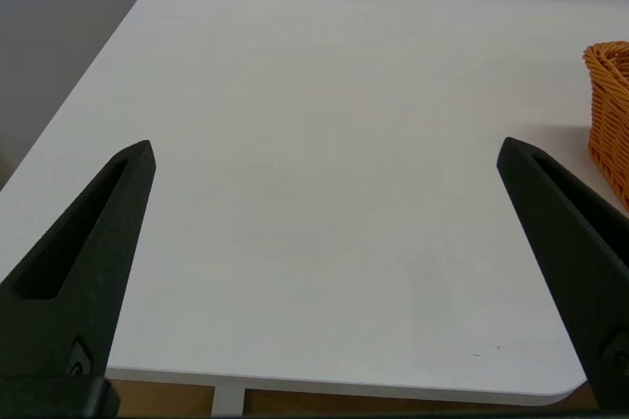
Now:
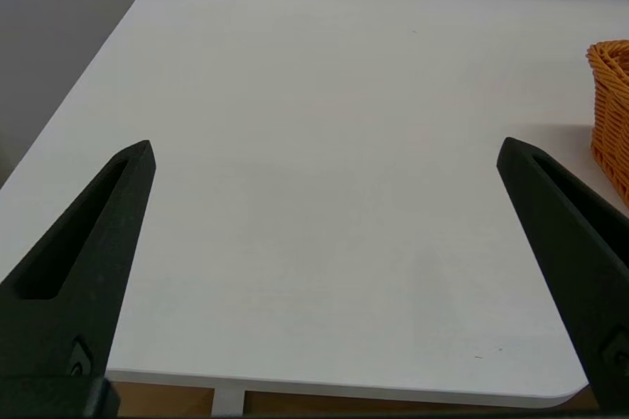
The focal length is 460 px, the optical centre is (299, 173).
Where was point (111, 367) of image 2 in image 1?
[111, 366]
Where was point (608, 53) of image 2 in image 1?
[605, 54]
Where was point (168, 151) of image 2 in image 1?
[169, 152]
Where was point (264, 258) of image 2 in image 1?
[263, 258]
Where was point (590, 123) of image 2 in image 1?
[587, 123]
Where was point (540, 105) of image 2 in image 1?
[538, 106]
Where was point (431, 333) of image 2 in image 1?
[429, 332]
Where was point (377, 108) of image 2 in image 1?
[376, 109]
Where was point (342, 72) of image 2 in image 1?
[341, 74]
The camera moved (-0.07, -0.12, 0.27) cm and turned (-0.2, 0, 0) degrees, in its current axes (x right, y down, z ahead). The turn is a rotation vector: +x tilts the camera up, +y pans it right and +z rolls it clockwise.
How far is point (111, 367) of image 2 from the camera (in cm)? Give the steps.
Same point in image 1: (111, 366)
Lens distortion: small
Without the rotation = (111, 366) rotated by (0.2, 0, 0) degrees = (111, 364)
Parallax in y = 364 - 367 = -3 px, too small to triangulate
Estimated depth ≈ 26.6 cm
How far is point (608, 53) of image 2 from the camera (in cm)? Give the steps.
Same point in image 1: (605, 54)
Lens distortion: small
Without the rotation = (605, 54) rotated by (0.2, 0, 0) degrees = (605, 52)
Parallax in x = 605 - 608 = -3 px, too small to triangulate
Estimated depth ≈ 39.2 cm
